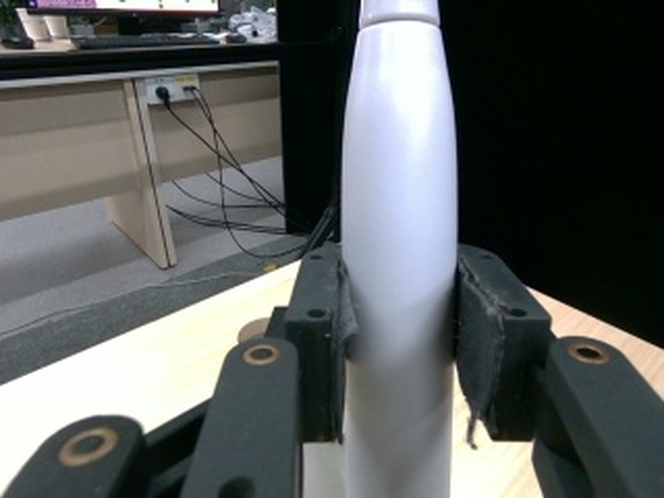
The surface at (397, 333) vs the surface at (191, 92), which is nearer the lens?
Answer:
The surface at (397, 333).
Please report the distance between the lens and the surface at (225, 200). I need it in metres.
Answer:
2.07 m.
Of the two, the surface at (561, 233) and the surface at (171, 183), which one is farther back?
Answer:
The surface at (171, 183).
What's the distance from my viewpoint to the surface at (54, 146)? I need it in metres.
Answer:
1.22 m.
